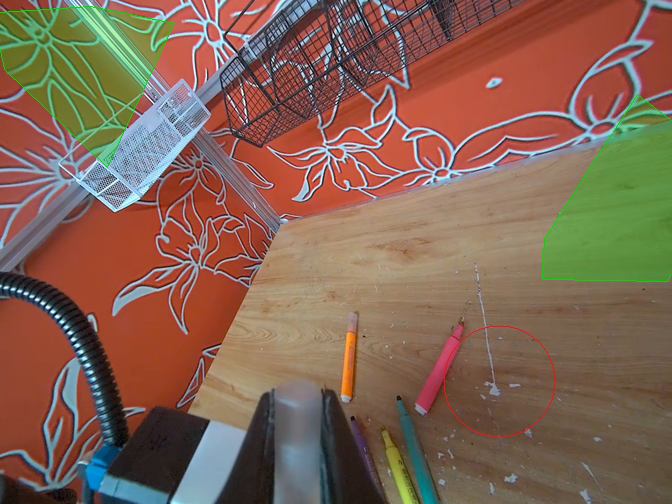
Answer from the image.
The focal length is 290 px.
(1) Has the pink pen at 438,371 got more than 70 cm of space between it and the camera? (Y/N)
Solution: N
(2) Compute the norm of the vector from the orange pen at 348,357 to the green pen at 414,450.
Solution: Roughly 14.5 cm in a straight line.
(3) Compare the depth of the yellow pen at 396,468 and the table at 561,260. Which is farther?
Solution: The table is farther.
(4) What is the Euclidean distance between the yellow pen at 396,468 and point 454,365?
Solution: About 13.3 cm apart.
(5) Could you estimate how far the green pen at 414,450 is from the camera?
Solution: Looks like 34.6 cm.
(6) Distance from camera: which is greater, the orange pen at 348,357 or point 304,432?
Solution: The farther one is the orange pen at 348,357.
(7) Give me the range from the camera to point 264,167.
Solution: Looks like 75.6 cm.
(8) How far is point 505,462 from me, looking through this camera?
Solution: Depth: 31.5 cm.
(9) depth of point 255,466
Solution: The depth is 6.1 cm.
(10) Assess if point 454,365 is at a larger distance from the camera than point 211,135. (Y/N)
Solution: N
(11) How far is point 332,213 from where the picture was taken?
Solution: Depth: 75.6 cm.
